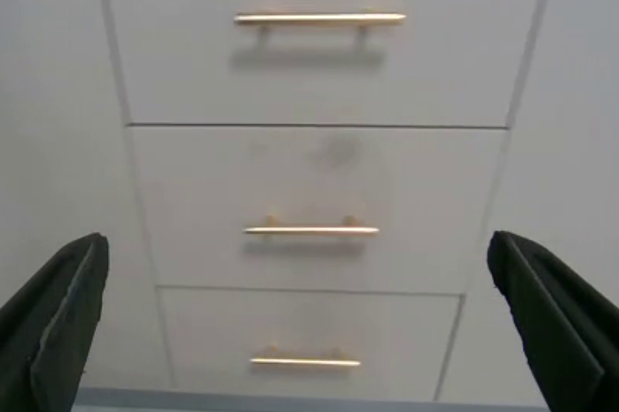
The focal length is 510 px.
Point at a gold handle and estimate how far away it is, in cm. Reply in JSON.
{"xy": [350, 230], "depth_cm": 61.4}
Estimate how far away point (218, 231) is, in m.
0.64
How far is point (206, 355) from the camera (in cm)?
78.3
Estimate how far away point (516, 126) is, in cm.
53.7
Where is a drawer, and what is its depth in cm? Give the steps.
Position in the image: (423, 72)
Endpoints: (119, 53), (522, 53)
Size in pixels = 522 - 119 = 403 px
Actual size ≈ 39.8 cm
Distance from the camera = focal length * actual size / size in pixels = 510 * 39.8 / 403 = 50.4 cm
